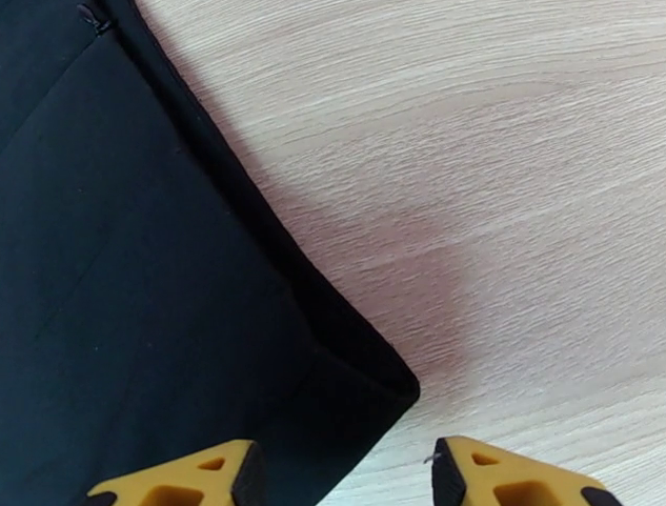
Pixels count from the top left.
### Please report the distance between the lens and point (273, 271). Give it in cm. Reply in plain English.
From the viewpoint of this photo, point (273, 271) is 13.9 cm away.

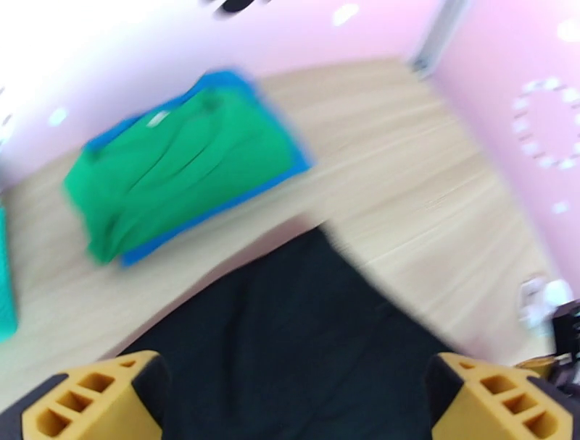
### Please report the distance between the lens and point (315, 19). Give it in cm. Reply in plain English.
From the viewpoint of this photo, point (315, 19) is 37.5 cm away.

